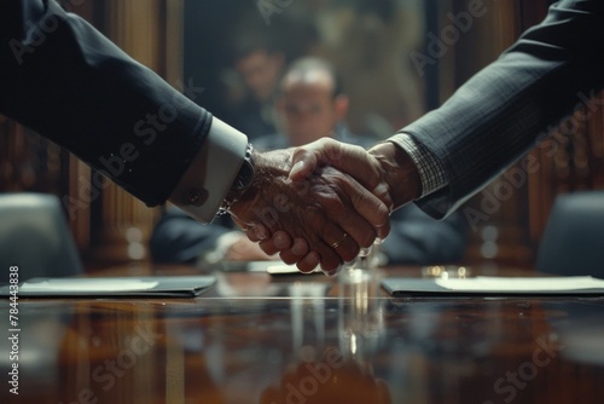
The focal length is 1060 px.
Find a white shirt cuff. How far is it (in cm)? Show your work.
Location: (212, 172)
Edge pixels: (190, 214), (233, 128)
Apparent size = sqrt((233 - 190)^2 + (214 - 128)^2) = 96 px
Real size ≈ 10.3 cm
Distance = focal length * real size / apparent size = 1060 * 10.3 / 96 = 113.7 cm
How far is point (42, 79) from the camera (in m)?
1.080
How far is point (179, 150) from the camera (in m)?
1.110
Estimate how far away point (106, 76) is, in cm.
109.8
